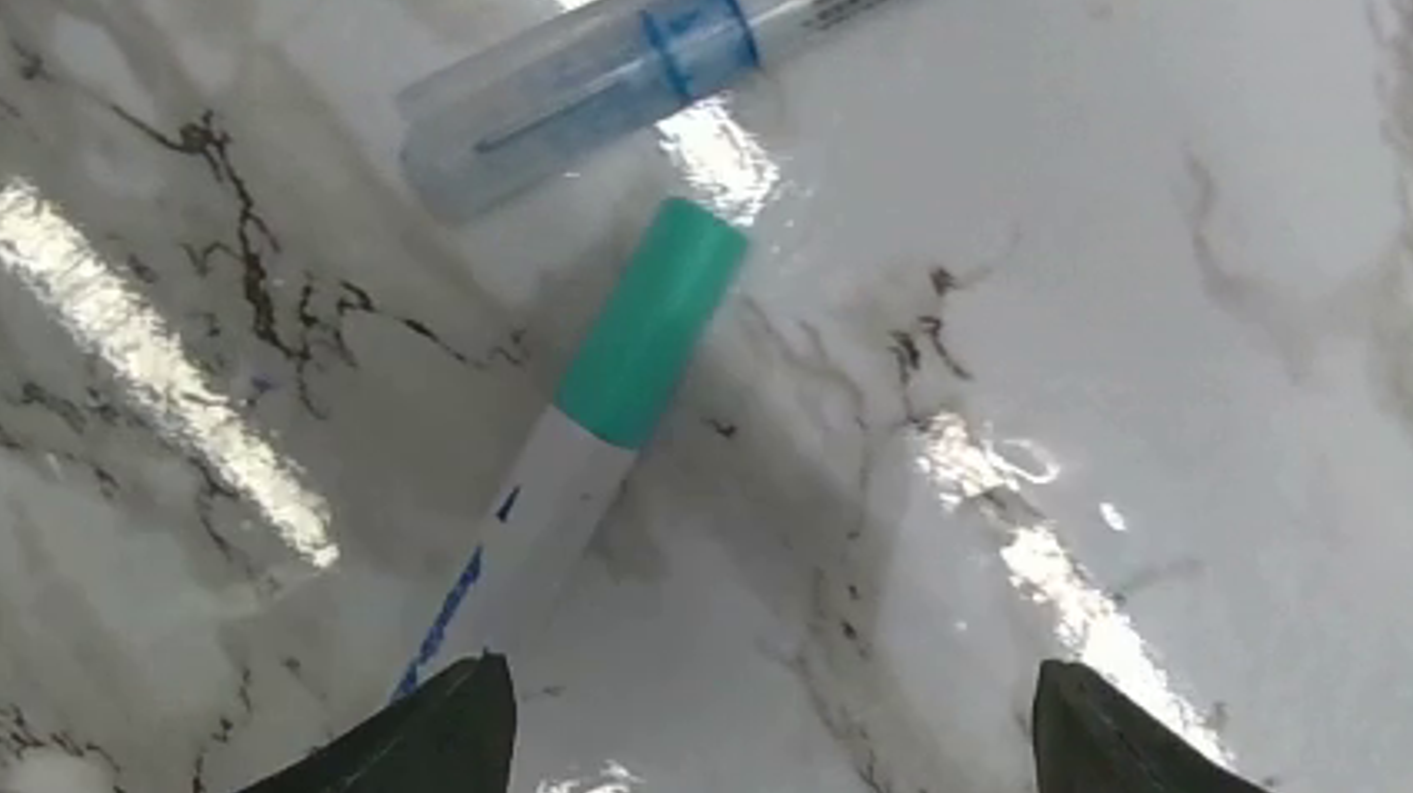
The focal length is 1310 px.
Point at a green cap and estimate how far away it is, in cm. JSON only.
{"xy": [624, 378], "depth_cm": 16.0}
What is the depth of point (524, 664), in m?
0.174
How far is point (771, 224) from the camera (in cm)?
16.8
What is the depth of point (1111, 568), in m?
0.188
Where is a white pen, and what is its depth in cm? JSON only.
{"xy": [534, 534], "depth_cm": 16.5}
